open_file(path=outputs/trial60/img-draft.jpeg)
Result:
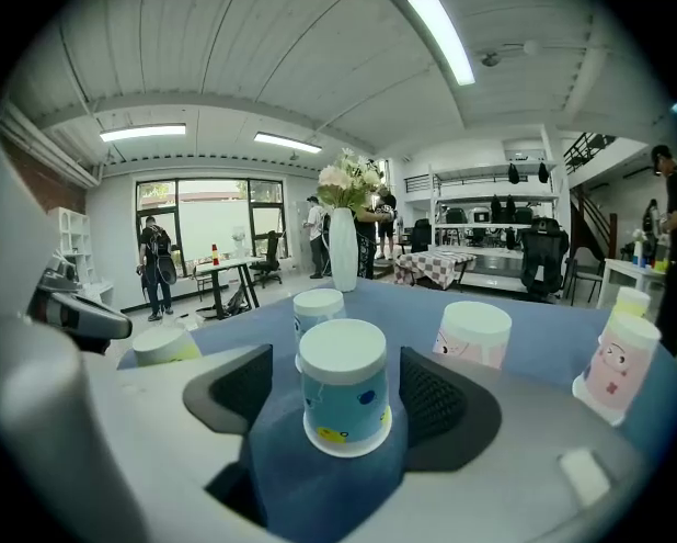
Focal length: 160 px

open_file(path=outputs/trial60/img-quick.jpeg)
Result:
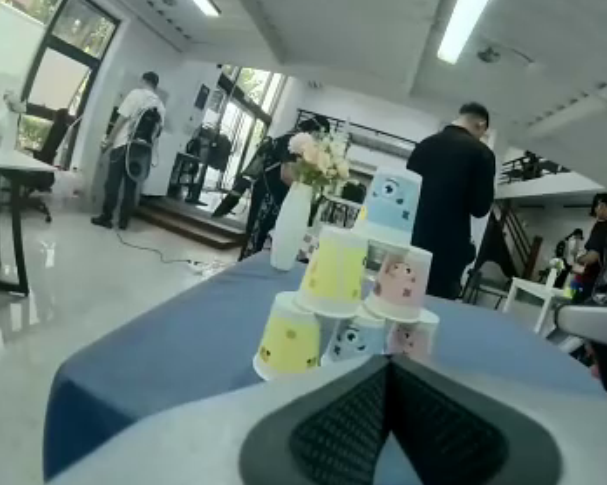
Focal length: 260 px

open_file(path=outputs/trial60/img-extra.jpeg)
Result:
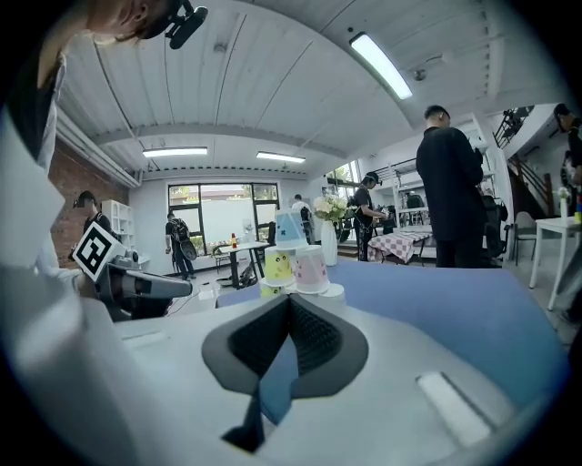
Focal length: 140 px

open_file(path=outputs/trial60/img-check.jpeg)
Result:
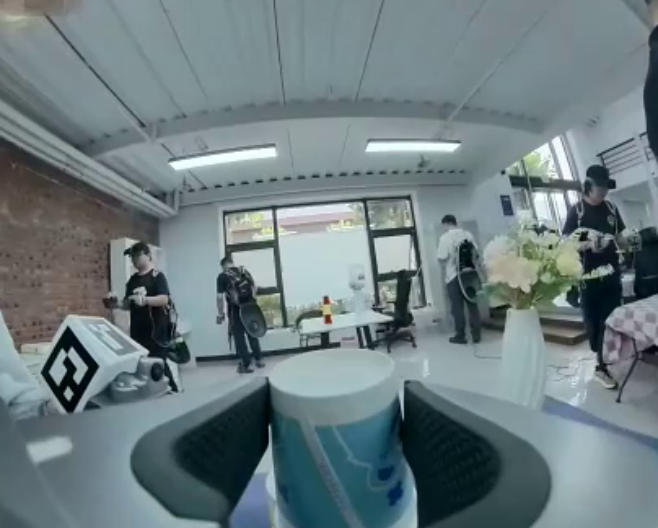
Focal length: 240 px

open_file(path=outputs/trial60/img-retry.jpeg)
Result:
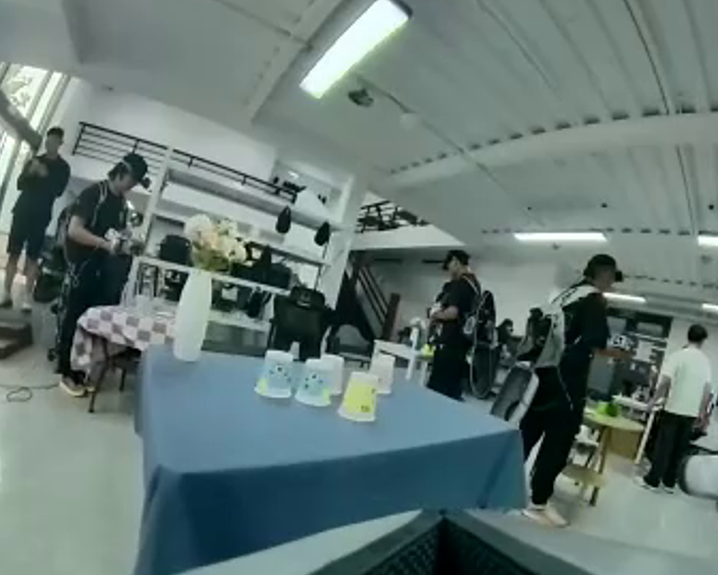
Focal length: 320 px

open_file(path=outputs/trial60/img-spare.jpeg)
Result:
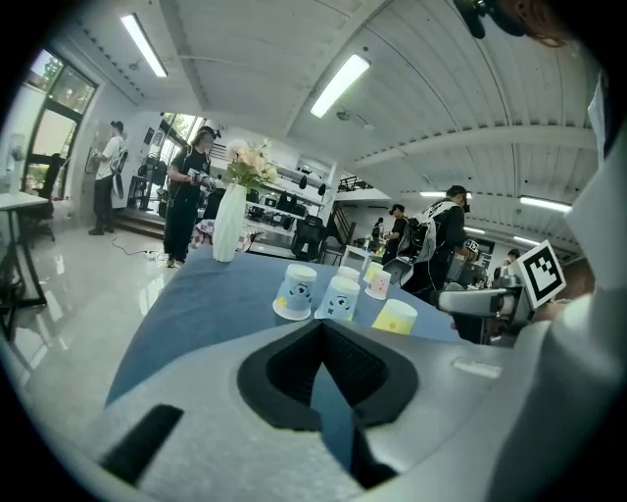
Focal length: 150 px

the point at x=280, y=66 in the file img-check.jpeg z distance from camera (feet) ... 5.6
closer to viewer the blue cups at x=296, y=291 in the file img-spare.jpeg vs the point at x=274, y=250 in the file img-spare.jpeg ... blue cups at x=296, y=291 in the file img-spare.jpeg
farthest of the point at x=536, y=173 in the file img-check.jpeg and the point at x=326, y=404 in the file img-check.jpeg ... point at x=536, y=173 in the file img-check.jpeg
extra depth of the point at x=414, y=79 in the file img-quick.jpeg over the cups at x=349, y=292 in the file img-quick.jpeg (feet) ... 8.0
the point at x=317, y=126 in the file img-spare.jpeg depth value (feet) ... 8.2
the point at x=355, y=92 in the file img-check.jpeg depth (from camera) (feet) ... 7.0
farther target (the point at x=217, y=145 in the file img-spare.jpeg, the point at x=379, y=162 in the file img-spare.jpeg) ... point at x=217, y=145 in the file img-spare.jpeg
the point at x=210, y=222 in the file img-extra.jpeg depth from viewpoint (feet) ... 12.4
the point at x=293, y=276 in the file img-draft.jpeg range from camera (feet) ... 12.7
